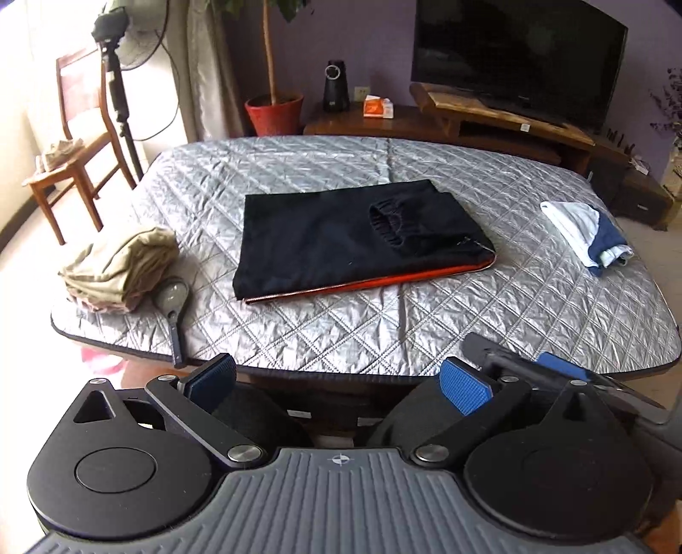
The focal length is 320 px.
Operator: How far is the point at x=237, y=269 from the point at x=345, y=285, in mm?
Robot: approx. 161 mm
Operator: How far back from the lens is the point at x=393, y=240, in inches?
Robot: approx. 19.7 in
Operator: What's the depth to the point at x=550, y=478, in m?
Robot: approx. 0.044 m
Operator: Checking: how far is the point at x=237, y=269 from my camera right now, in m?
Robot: approx. 0.453 m
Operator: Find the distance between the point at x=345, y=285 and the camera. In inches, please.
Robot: approx. 17.6 in
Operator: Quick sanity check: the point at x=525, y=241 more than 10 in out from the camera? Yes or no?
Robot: yes
